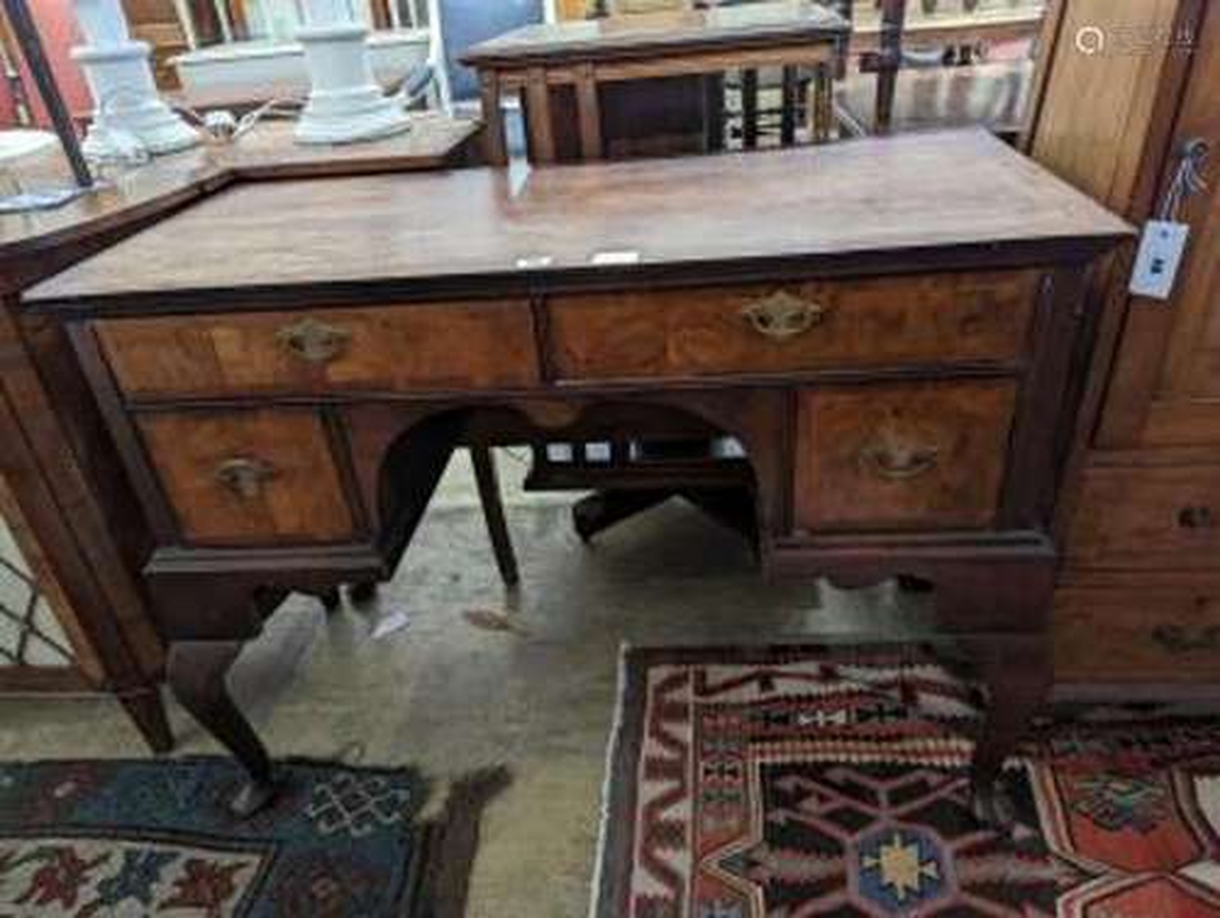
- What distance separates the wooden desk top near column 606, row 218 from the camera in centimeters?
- about 116.7 cm
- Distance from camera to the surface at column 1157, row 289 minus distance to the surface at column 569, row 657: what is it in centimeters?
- about -54.3 cm
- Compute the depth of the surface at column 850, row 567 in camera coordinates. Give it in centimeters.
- about 116.4 cm
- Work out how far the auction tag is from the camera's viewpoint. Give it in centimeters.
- about 112.4 cm
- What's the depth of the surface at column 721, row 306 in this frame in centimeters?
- about 104.2 cm
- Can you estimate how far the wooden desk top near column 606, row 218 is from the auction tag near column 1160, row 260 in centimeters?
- about 55.9 cm
